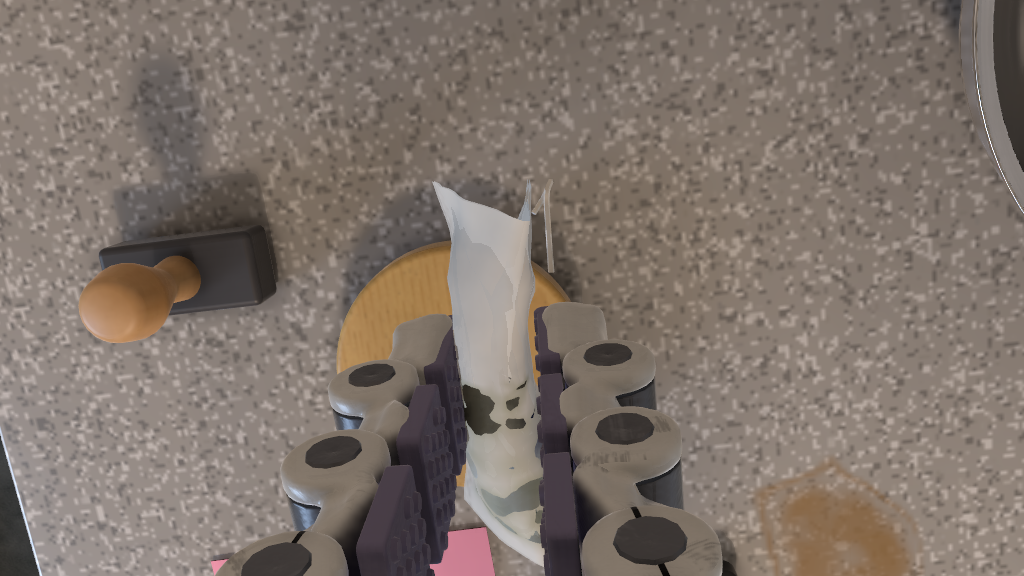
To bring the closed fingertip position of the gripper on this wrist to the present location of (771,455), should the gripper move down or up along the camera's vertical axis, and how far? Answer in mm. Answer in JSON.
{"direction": "down", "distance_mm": 50}

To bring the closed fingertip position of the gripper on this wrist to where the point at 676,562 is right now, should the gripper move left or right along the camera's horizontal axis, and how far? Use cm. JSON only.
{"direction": "right", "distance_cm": 1.9}

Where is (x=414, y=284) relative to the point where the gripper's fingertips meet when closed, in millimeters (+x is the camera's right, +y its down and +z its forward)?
(-35, -22, 171)

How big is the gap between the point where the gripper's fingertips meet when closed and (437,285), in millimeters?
174

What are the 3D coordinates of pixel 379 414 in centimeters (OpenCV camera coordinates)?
(-2.0, 1.9, 12.8)

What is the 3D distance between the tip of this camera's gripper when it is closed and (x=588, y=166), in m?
0.198

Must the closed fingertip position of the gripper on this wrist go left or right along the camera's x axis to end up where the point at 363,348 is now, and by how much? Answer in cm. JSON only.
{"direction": "left", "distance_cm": 5.6}

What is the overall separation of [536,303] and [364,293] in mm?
67

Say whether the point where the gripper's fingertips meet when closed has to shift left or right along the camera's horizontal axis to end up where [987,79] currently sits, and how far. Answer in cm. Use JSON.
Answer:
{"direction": "right", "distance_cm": 13.5}

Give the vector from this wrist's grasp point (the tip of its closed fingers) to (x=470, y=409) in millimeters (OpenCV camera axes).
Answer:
(-5, 1, 0)

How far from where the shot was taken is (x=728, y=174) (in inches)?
12.93

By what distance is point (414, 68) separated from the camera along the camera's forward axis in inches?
12.81

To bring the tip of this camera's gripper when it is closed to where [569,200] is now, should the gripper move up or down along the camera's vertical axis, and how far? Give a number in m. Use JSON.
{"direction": "up", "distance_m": 0.056}

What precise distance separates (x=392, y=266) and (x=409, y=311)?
19 millimetres

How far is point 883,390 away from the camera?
1.132 ft

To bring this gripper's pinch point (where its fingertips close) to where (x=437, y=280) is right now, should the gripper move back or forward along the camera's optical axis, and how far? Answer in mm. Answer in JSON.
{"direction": "forward", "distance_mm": 170}

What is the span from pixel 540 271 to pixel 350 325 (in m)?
0.077

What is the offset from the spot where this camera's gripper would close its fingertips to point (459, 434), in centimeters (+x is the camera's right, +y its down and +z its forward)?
(-0.7, 0.5, -0.1)

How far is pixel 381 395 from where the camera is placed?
131 mm

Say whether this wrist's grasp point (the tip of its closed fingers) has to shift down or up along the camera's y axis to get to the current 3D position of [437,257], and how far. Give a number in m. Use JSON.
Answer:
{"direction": "up", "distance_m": 0.033}
